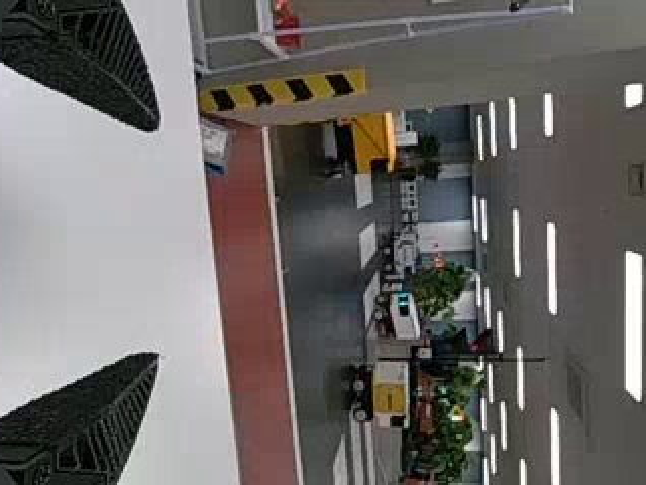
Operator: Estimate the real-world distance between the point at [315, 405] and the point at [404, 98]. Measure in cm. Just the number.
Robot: 281
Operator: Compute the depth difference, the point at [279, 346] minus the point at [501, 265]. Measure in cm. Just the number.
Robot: -487
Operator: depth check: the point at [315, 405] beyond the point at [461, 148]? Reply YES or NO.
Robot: NO.
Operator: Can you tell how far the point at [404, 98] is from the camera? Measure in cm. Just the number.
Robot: 224
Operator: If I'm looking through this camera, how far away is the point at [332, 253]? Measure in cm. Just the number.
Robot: 491
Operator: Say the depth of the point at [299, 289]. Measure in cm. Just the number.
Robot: 369
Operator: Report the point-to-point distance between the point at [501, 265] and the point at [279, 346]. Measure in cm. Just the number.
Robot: 608
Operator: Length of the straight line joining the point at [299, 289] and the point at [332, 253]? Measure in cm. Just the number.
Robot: 129
